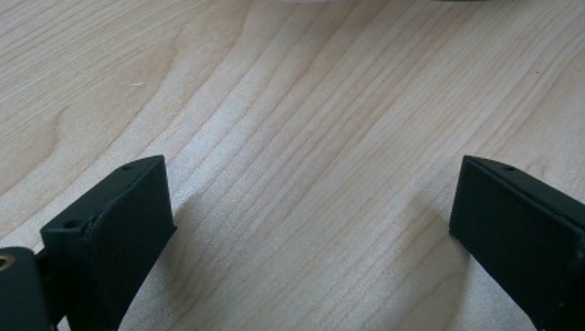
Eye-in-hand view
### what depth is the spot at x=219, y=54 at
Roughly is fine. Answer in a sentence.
The spot at x=219, y=54 has a depth from the camera of 130 millimeters.

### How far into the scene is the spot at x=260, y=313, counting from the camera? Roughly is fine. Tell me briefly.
The scene depth at the spot at x=260, y=313 is 90 millimeters.

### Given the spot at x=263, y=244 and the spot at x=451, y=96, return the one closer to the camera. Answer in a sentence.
Weighing the spot at x=263, y=244 against the spot at x=451, y=96 for camera distance, the nearer is the spot at x=263, y=244.

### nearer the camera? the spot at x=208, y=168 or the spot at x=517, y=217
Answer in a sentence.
Weighing the spot at x=208, y=168 against the spot at x=517, y=217 for camera distance, the nearer is the spot at x=517, y=217.

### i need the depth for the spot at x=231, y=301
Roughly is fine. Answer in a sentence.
The z-distance from the camera to the spot at x=231, y=301 is 91 millimeters.

